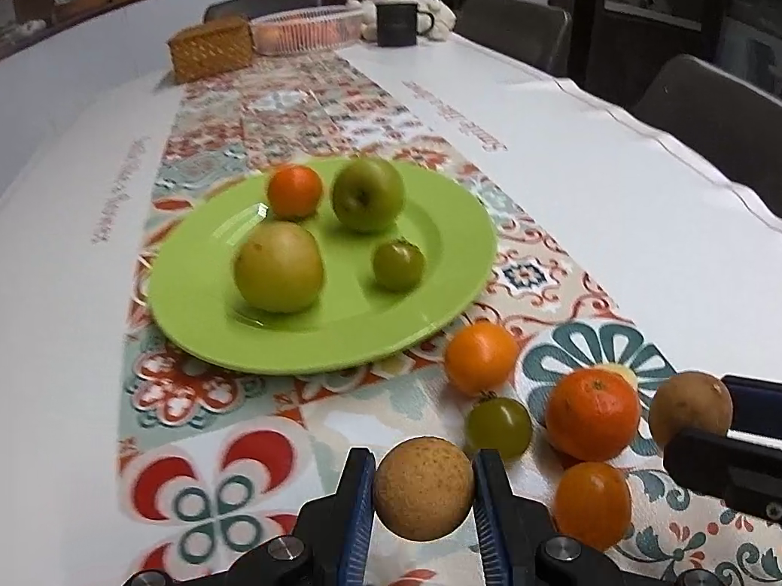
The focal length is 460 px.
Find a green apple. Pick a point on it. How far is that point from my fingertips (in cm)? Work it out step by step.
Where the fingertips would meet: pixel (422, 465), depth ≈ 13.1 cm
Green apple: pixel (367, 192), depth ≈ 27.6 cm
Forward = object depth − fingertip depth = 27.6 − 13.1 = 14.5 cm
Right of the fingertips ≈ -3.4 cm
Down from the fingertips ≈ -13.0 cm
Distance = √(forward² + right² + down²) = √(14.5² + (-3.4)² + (-13.0)²) = 19.8 cm
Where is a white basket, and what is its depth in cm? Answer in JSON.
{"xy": [313, 28], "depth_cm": 74.3}
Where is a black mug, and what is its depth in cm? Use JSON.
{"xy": [397, 19], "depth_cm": 75.0}
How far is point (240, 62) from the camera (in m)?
0.724
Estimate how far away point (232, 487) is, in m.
0.185
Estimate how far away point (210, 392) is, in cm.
22.0
